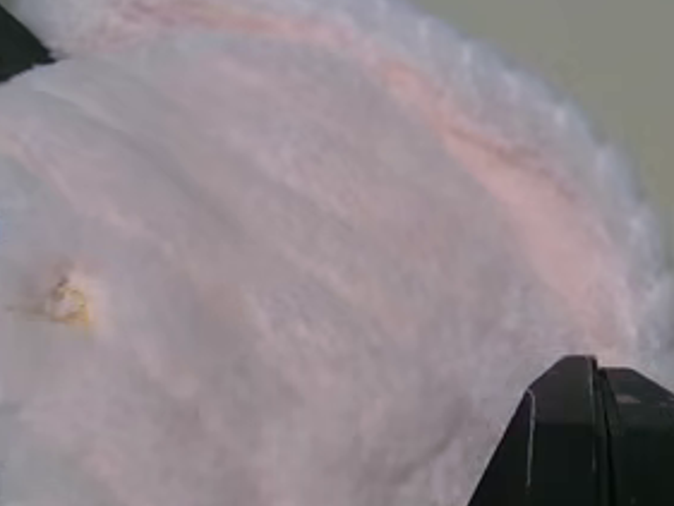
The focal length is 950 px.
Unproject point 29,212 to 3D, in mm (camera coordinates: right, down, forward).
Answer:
(-39, -5, 131)

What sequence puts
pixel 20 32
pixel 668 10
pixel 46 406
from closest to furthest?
pixel 46 406 < pixel 20 32 < pixel 668 10

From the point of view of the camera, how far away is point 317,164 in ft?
0.469

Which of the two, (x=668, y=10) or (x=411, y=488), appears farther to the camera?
(x=668, y=10)

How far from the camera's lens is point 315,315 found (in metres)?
0.128

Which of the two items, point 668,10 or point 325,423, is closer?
point 325,423

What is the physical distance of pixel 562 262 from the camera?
5.33 inches

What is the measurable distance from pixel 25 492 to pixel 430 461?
4.7 cm

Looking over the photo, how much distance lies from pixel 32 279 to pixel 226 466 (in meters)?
0.034

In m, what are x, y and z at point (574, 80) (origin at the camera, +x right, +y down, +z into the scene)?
(0.052, -0.038, 0.205)

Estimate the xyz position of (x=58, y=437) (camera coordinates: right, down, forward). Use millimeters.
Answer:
(-31, 22, 113)

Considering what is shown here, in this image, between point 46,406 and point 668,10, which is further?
point 668,10

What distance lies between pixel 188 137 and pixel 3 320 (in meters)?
0.039

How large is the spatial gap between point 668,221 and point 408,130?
0.057m

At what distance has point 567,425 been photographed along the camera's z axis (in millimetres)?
98

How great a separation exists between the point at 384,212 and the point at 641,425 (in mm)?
54

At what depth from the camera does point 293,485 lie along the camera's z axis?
11.5cm

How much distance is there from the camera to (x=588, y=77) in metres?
0.205

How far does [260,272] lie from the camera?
130 mm

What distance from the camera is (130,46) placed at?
6.20 inches

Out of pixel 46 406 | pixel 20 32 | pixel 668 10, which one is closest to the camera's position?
pixel 46 406

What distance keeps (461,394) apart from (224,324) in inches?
1.26

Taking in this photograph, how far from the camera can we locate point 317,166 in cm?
14.3
